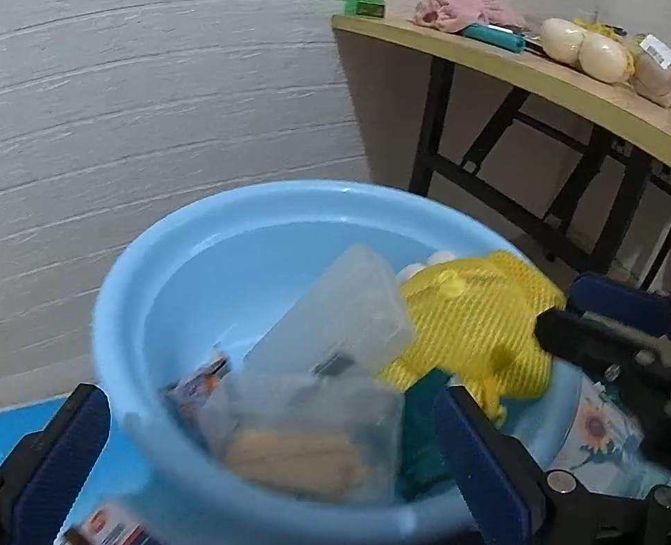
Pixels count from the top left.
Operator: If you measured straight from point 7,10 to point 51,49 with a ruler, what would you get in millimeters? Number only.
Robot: 90
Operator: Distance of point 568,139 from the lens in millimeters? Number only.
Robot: 596
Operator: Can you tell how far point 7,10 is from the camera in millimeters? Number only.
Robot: 346
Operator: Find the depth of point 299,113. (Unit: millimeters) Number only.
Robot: 701
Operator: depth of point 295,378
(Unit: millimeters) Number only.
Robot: 195
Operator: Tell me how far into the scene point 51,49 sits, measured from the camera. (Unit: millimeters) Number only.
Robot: 416
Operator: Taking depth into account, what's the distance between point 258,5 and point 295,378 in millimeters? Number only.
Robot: 579
